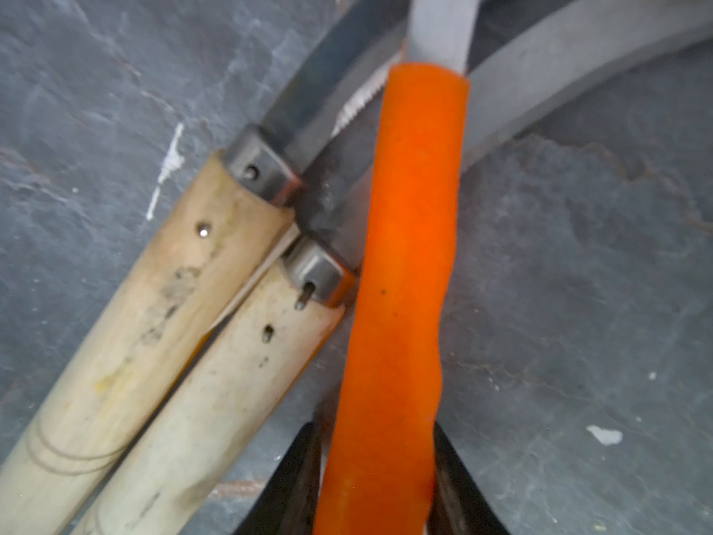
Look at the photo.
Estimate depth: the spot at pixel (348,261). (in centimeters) 7.3 centimeters
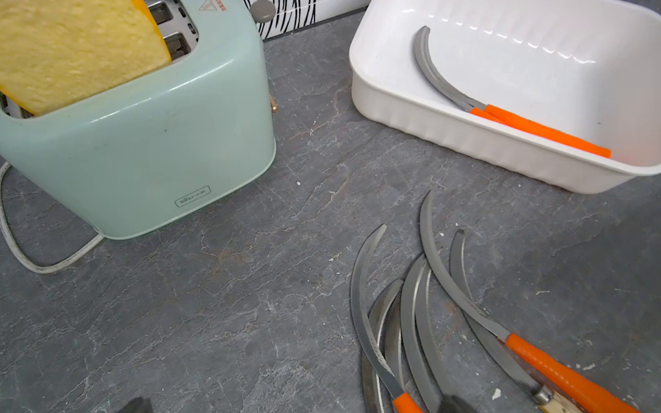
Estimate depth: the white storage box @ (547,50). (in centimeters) 50.2 centimeters
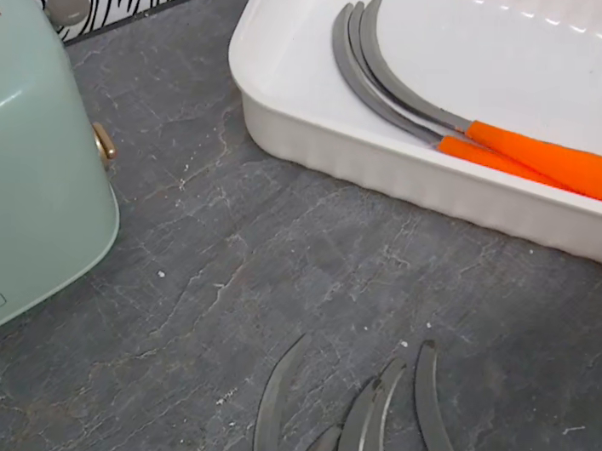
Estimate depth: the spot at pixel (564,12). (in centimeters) 55.4 centimeters
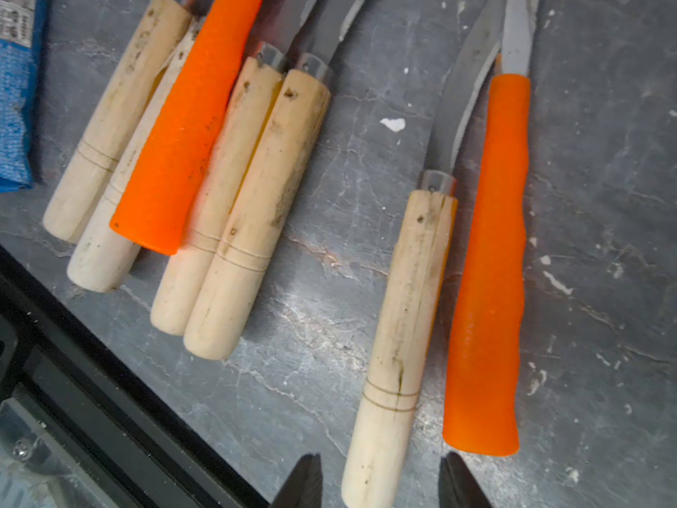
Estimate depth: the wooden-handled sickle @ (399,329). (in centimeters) 14.0 centimeters
